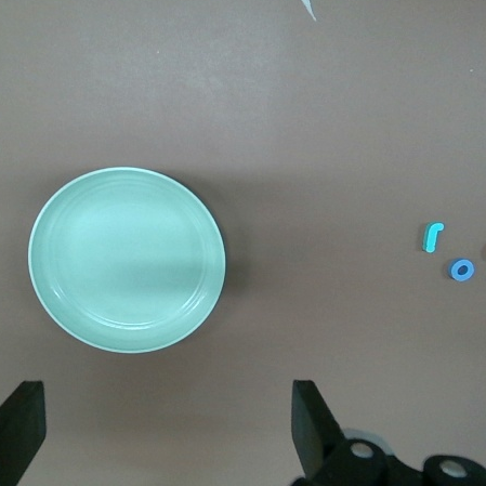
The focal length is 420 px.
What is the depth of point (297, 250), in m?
0.45
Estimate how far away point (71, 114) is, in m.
0.41
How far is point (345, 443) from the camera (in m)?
0.11
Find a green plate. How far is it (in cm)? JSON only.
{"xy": [129, 263], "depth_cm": 44.4}
